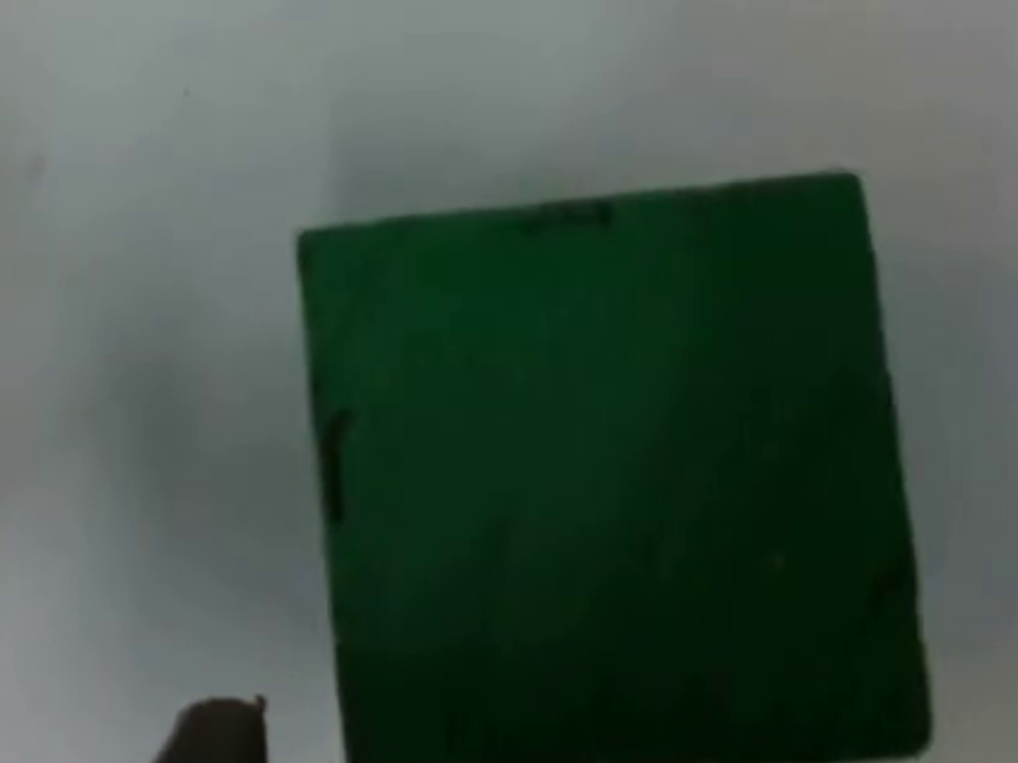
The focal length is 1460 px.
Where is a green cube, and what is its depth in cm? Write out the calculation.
Position in the image: (614, 477)
Edges: (326, 519), (900, 462)
Size in pixels = sqrt((900 - 326)^2 + (519 - 462)^2) = 577 px
True size: about 4.7 cm
Depth = focal length * true size / size in pixels = 1460 * 4.7 / 577 = 11.9 cm
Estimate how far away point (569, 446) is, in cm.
12.2
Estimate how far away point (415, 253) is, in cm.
12.7
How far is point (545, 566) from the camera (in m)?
0.122
